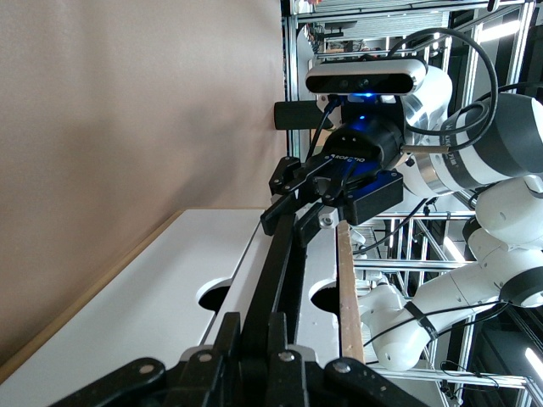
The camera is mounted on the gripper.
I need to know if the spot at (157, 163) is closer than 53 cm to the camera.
yes
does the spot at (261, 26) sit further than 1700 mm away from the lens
no
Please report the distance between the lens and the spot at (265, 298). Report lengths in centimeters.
17.5
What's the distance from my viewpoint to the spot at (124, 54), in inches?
12.0
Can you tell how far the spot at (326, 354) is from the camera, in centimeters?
18.3
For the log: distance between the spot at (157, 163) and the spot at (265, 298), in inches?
9.8
